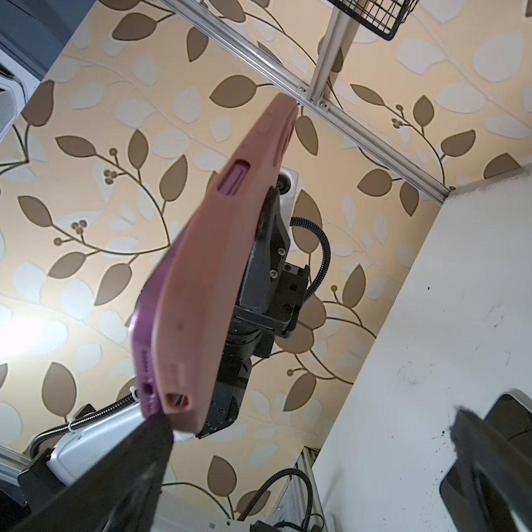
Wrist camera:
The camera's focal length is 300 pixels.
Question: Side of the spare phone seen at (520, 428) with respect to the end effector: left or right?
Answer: right

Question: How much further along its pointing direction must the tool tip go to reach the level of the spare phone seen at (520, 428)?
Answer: 15.0 centimetres

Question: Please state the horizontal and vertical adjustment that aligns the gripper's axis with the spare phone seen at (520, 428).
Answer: right 22.5 centimetres, down 20.5 centimetres

